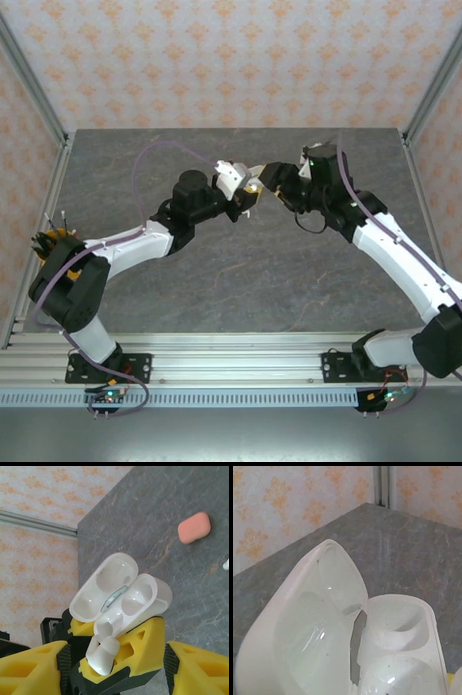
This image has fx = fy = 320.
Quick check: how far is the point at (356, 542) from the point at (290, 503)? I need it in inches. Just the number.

5.3

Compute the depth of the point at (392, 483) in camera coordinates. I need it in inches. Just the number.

28.8

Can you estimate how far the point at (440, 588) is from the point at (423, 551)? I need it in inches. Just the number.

4.2

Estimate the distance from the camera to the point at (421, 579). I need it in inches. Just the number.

19.5

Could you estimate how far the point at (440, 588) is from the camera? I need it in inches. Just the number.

18.6

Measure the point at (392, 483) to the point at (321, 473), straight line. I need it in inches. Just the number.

7.7

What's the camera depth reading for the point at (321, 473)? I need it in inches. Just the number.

24.1

